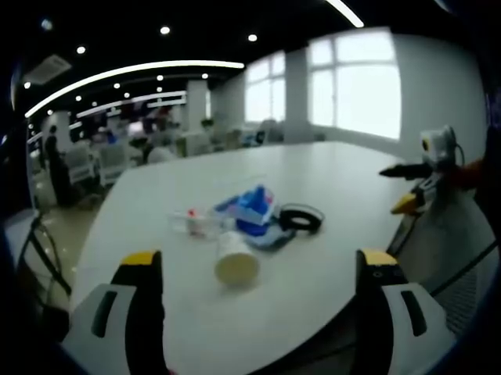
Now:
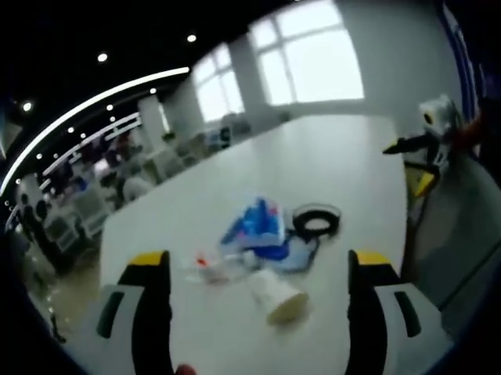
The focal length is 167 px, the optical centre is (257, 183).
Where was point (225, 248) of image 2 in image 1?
[215, 213]
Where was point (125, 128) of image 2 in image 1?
[169, 102]
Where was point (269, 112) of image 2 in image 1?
[307, 129]
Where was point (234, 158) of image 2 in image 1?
[257, 157]
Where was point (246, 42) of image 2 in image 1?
[303, 56]
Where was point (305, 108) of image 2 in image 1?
[341, 134]
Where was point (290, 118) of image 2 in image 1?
[325, 139]
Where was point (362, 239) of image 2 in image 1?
[336, 247]
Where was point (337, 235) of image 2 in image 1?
[316, 235]
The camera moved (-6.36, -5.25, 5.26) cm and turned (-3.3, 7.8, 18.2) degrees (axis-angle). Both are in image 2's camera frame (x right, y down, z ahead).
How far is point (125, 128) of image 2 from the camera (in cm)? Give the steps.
In image 1: (169, 102)
Lens distortion: too large to triangulate
Estimated depth ≈ 409.0 cm
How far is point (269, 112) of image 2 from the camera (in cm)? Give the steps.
In image 1: (307, 129)
Lens distortion: too large to triangulate
Estimated depth ≈ 175.9 cm
